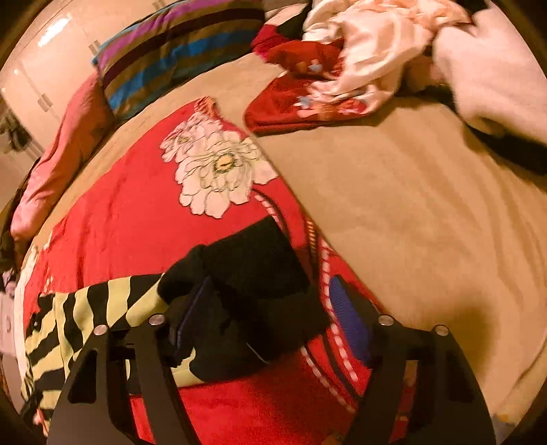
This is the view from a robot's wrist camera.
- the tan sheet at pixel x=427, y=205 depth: 14.1 cm
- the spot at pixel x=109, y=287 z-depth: 16.5 cm
